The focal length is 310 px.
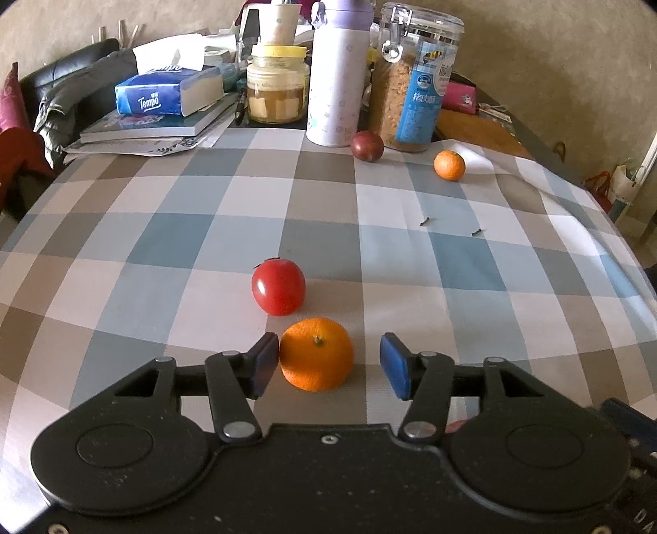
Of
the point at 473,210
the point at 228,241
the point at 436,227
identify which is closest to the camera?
the point at 228,241

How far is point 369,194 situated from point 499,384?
25.2 centimetres

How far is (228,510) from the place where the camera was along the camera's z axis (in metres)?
0.037

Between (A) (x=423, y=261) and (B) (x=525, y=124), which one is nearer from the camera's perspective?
(A) (x=423, y=261)

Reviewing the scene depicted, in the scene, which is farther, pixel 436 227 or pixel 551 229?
pixel 551 229

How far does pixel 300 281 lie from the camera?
0.627 feet

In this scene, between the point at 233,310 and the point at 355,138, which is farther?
the point at 355,138

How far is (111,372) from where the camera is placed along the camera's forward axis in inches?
6.11

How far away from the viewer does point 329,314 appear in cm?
20.6

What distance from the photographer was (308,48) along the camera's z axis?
474 mm

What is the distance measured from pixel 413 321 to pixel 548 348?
0.124 metres

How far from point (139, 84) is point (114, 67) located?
0.424 m

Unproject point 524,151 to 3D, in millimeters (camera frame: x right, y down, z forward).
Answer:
(330, -198, 421)

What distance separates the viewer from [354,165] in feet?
1.109

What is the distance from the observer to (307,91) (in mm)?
391

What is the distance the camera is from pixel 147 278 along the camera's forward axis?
0.683 feet

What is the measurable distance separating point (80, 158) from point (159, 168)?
0.188 metres

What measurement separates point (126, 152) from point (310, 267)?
12.60 inches

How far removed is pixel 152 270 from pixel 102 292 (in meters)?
0.048

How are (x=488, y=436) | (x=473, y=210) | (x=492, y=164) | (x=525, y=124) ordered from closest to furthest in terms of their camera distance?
1. (x=488, y=436)
2. (x=473, y=210)
3. (x=492, y=164)
4. (x=525, y=124)

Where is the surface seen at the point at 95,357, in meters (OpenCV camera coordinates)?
(-0.163, 0.062, 0.159)

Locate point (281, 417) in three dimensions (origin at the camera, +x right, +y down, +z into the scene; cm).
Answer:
(-2.8, 8.5, 15.7)

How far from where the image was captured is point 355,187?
12.15 inches
